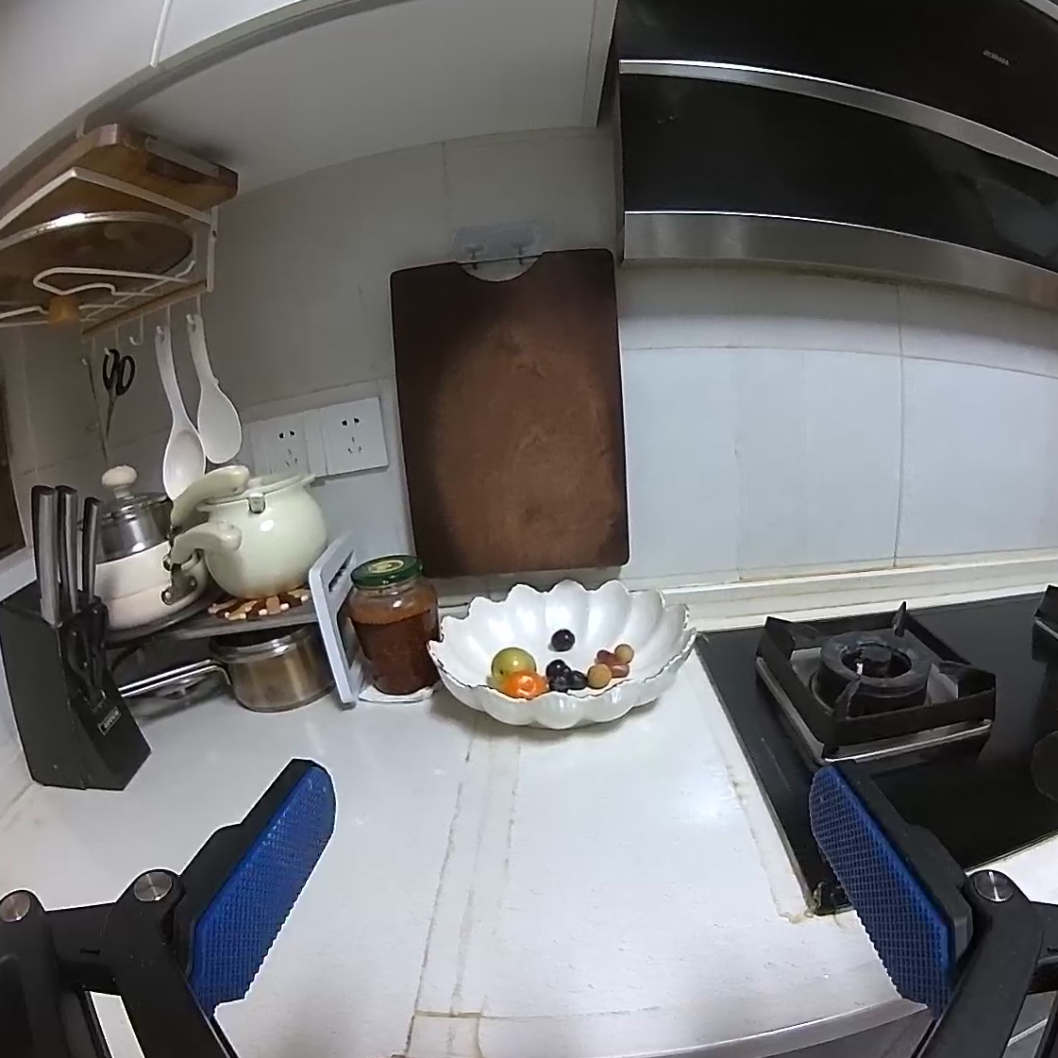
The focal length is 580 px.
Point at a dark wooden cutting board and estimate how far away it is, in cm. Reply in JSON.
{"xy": [508, 372], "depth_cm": 64.2}
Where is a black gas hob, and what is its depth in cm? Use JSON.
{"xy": [968, 789], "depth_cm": 39.5}
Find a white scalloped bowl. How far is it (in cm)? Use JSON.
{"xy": [612, 614], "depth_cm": 73.1}
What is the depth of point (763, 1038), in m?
0.247
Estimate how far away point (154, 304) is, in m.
0.510
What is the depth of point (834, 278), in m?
0.623
